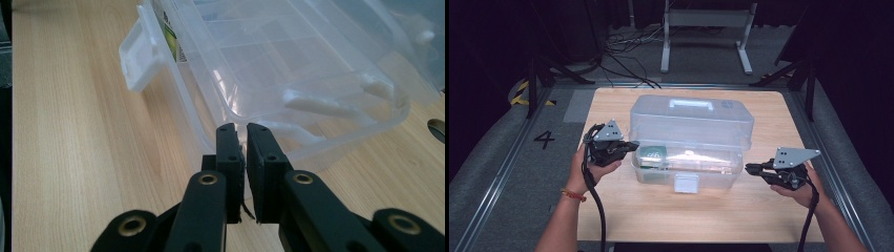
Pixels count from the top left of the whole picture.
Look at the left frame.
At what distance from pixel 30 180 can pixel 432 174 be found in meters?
0.444

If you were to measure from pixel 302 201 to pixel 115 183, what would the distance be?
0.200 m

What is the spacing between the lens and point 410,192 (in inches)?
10.33

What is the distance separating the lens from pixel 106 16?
360 mm

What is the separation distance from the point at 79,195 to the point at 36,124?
0.098 metres

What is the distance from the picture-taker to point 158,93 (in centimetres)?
28.6

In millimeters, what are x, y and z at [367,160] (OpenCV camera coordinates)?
(178, 42, 279)

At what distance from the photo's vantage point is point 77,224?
0.192 m

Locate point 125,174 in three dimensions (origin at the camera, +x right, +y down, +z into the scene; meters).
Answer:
(-0.094, 0.048, 0.222)

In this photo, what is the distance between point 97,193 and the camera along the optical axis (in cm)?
20.8

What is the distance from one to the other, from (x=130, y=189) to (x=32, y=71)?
203 mm

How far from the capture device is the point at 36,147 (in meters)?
0.224

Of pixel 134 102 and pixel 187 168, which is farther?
pixel 134 102

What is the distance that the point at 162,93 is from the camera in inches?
11.33

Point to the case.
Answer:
[293,63]

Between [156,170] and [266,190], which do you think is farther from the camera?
[156,170]

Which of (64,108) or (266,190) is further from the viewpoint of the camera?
(64,108)

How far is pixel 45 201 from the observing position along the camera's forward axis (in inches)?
7.80
